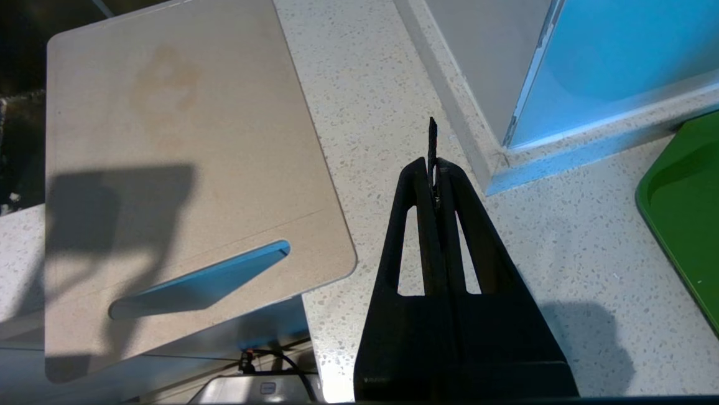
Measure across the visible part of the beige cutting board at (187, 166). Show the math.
Physical size ≈ 24.7 cm
Opposite edges: (47, 212), (312, 125)
Apparent size = √((312 - 47)² + (212 - 125)²) = 279 px
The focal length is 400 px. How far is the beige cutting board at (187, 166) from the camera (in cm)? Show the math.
Distance = focal length · physical size / apparent size = 400 · 24.7 / 279 = 35.4 cm
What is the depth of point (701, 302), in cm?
29.6
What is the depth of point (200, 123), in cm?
38.7
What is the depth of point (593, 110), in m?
0.307
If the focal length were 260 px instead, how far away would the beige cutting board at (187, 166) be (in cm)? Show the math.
Distance = focal length · physical size / apparent size = 260 · 24.7 / 279 = 23.0 cm
